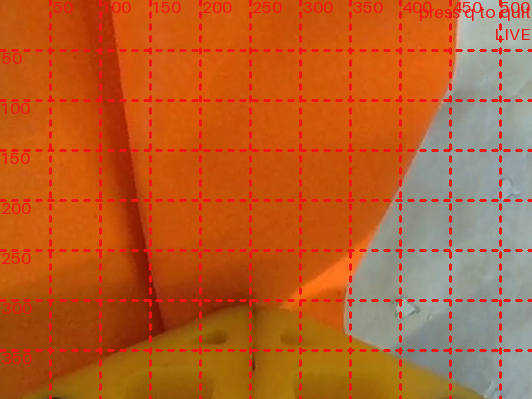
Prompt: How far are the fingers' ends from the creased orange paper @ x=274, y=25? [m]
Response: About 0.049 m

